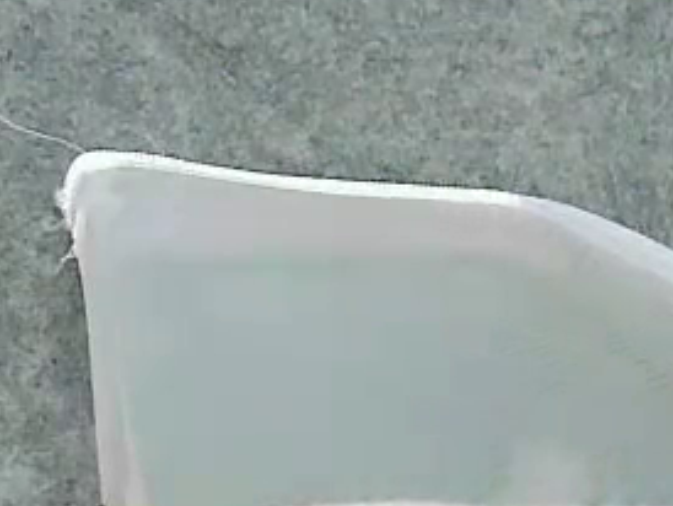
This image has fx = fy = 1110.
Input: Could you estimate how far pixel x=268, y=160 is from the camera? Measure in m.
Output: 0.296 m
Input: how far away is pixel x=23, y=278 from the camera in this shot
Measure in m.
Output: 0.272 m
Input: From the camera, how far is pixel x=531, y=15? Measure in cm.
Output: 32.7 cm
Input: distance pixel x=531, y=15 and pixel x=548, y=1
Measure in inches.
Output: 0.3 in
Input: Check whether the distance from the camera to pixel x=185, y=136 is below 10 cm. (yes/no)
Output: no
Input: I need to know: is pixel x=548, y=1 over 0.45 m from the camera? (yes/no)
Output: no
